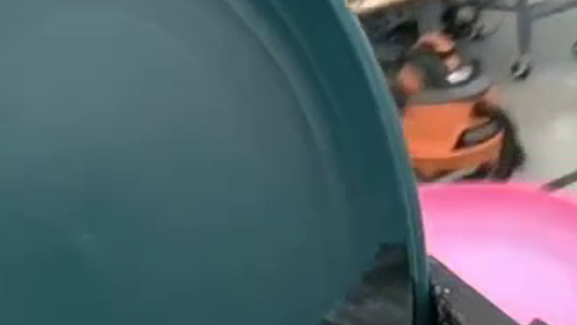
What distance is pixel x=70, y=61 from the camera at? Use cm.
roughly 14.2 cm
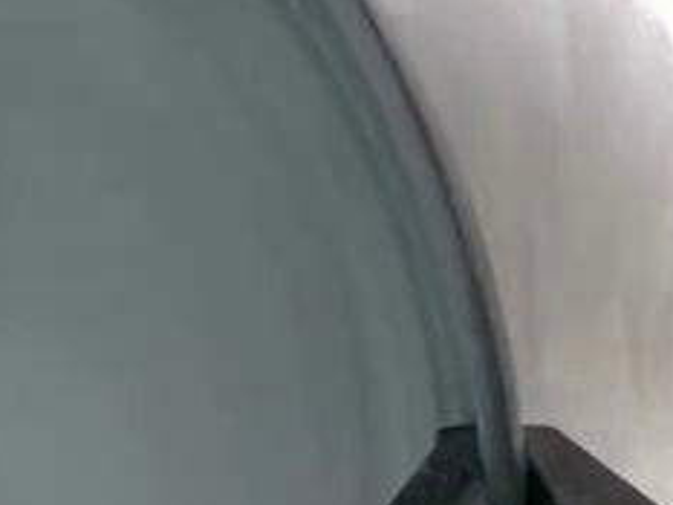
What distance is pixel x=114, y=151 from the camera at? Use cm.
roughly 15.3 cm
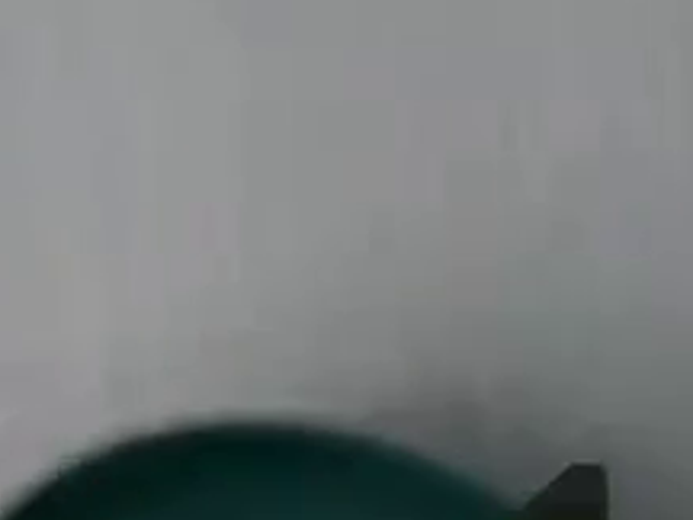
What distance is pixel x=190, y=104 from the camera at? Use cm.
roughly 23.6 cm
